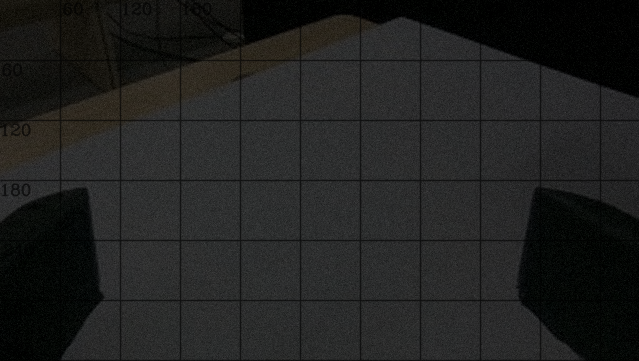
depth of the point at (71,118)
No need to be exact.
17 inches
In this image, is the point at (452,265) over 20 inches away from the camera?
no
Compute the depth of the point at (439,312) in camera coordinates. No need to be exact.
11 inches
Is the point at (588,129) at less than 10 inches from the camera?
no
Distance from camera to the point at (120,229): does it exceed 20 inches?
no
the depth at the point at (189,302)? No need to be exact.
10 inches
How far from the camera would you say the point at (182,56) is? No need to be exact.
75 inches
